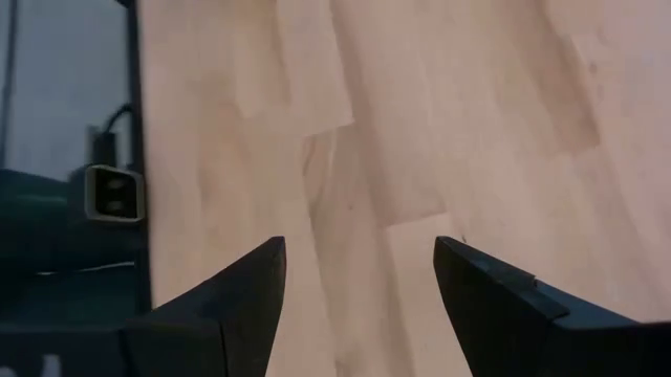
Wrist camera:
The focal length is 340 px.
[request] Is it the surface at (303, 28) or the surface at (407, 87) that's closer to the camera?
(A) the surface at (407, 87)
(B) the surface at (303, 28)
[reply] A
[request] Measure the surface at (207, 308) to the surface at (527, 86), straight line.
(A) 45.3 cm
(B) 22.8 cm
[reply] B
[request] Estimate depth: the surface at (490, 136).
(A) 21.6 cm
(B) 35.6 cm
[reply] A
